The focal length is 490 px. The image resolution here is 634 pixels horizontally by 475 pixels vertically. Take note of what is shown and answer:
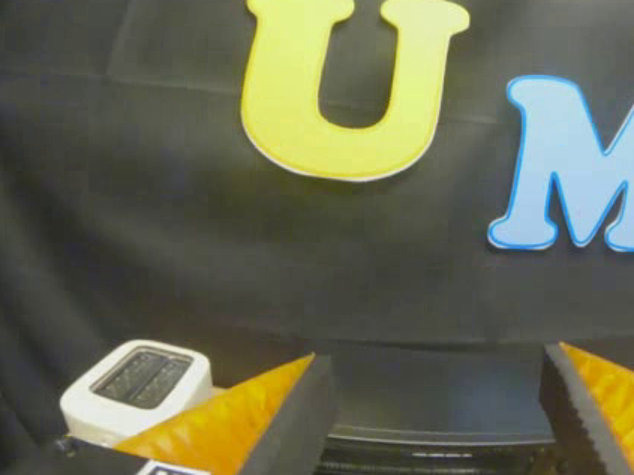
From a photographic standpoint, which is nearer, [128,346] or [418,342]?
[128,346]

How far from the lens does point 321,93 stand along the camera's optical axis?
2.355ft

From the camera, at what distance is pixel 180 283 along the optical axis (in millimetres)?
777

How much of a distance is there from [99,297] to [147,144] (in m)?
0.321

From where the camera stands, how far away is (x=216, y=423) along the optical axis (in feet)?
0.384

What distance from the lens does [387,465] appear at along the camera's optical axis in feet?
1.866

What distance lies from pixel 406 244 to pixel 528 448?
0.411 meters

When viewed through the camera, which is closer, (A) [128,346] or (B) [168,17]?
(A) [128,346]

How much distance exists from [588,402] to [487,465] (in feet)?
1.788

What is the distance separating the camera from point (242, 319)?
0.784 metres

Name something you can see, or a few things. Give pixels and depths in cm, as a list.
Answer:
- white toaster [137, 378]: 54.5 cm
- black electric oven [426, 465]: 55.9 cm

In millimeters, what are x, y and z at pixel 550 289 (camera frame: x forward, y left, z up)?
(741, -385, -115)

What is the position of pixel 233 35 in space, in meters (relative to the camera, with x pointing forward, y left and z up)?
(0.710, 0.151, 0.360)

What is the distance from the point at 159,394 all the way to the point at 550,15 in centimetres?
85.4

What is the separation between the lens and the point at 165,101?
0.724 metres

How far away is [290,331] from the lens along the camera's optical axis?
78.2 cm

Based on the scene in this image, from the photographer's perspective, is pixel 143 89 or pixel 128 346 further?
pixel 143 89

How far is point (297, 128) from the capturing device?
717mm
